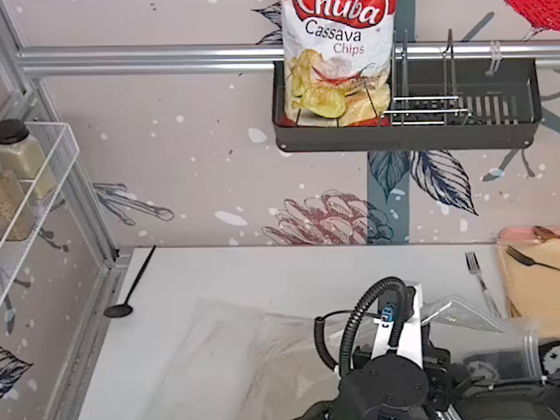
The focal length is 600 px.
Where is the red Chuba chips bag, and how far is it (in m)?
(338, 3), 0.797 m
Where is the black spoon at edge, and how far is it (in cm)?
(123, 311), 114.2 cm
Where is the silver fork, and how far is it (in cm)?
(473, 264), 121.2 cm
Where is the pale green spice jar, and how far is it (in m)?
(16, 150), 0.818 m
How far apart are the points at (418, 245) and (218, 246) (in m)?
0.419
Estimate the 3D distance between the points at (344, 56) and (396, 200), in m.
0.425
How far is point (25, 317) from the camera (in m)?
1.009
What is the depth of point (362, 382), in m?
0.501
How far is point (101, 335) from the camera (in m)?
1.128
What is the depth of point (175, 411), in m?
0.987
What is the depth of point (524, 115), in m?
0.954
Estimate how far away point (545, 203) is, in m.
1.235
